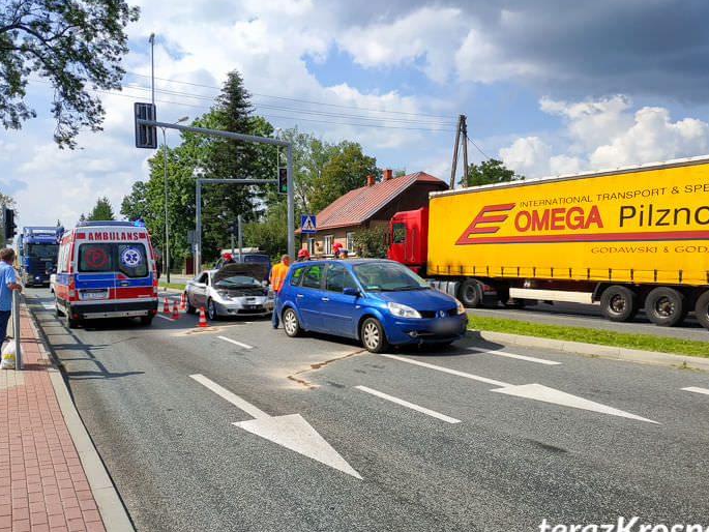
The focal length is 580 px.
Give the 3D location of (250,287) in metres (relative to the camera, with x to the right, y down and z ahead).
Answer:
(-2.84, 0.58, 15.74)

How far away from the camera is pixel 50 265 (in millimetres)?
34359

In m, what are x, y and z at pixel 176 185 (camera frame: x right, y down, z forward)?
(-16.84, -7.58, 53.92)

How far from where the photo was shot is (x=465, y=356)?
30.3 feet

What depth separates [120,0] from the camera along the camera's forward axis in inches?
974

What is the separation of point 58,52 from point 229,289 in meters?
15.6

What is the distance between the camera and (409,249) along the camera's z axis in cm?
2099

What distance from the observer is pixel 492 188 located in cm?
1765

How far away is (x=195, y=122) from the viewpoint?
55702mm

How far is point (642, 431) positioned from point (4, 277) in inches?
324

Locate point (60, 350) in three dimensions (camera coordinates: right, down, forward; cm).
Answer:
(-541, 155, 1042)

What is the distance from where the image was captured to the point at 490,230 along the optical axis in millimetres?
17789

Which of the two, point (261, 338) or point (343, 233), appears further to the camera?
point (343, 233)

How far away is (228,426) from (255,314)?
10.4 meters

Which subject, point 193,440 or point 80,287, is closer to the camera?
point 193,440

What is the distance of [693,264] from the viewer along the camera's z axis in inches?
506

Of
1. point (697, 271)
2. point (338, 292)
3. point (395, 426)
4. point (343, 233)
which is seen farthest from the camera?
point (343, 233)

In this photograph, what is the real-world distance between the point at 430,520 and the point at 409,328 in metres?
5.59

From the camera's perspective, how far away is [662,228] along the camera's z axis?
527 inches

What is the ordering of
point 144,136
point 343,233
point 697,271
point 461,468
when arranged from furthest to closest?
point 343,233 > point 144,136 > point 697,271 > point 461,468

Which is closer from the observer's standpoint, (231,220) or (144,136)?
(144,136)

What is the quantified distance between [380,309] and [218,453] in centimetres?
491

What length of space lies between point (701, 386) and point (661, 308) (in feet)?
24.9
